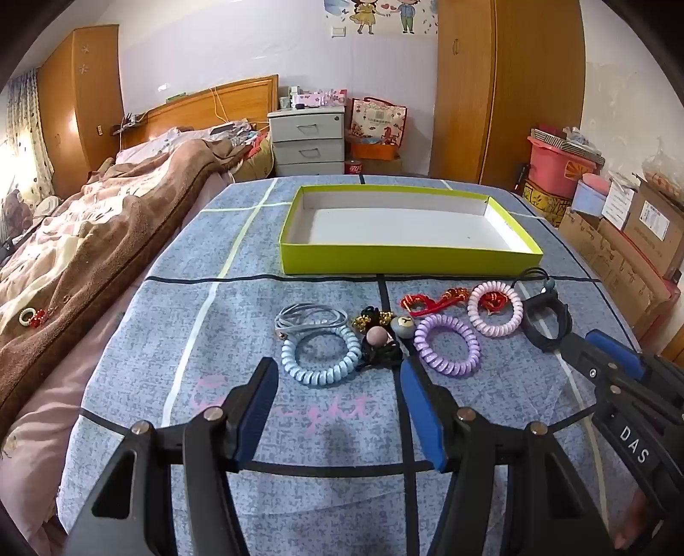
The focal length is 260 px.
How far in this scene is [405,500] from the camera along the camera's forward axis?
0.341 ft

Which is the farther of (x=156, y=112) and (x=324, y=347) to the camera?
(x=156, y=112)

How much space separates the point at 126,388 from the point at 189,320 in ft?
0.271

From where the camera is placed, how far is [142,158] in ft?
3.891

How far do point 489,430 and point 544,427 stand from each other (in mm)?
22

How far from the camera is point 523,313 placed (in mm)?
188

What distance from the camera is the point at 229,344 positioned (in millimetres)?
188

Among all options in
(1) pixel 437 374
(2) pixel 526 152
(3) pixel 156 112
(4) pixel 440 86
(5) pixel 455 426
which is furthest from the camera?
(3) pixel 156 112

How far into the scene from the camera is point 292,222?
27.6 centimetres

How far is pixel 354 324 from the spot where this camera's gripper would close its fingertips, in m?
0.067

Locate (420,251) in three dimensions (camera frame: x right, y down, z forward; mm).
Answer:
(72, -37, 220)

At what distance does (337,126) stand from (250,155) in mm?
458

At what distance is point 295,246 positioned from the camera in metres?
0.222

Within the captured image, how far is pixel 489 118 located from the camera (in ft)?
2.512

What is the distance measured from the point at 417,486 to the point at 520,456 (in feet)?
0.251

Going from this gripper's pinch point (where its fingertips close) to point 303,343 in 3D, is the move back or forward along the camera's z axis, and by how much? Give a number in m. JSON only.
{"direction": "forward", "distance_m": 0.058}

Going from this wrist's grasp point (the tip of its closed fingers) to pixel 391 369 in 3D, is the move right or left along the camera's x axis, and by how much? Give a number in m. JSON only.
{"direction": "right", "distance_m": 0.036}

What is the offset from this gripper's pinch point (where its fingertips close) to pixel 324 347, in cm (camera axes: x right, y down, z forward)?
(-1.0, 0.3, 5.4)

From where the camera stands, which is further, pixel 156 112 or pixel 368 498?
pixel 156 112

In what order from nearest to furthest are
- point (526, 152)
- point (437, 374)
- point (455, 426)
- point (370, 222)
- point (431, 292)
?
1. point (455, 426)
2. point (437, 374)
3. point (431, 292)
4. point (370, 222)
5. point (526, 152)

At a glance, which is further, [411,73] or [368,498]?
[411,73]

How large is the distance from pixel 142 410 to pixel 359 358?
6.46 inches

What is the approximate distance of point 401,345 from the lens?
180mm

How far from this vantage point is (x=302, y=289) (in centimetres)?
22.7

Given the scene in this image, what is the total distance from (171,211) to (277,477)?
66.6 centimetres

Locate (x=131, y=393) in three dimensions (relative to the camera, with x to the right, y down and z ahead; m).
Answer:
(-0.158, 0.075, 0.143)

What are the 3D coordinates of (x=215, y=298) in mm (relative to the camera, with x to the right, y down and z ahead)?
(-111, 4, 220)
